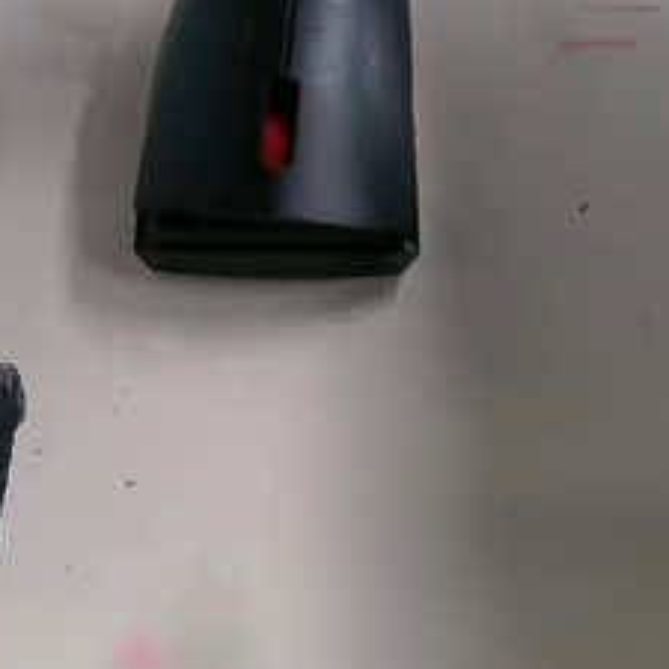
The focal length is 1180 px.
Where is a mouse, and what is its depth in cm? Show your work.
Location: (280, 129)
Endpoints: (153, 86), (411, 86)
Span in the image = 411 - 153 = 258 px
Actual span: about 5.4 cm
Depth = focal length * actual span / span in the image = 1180 * 5.4 / 258 = 24.7 cm
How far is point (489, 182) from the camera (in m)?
0.257
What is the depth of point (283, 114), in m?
0.232
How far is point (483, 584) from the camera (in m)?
0.180
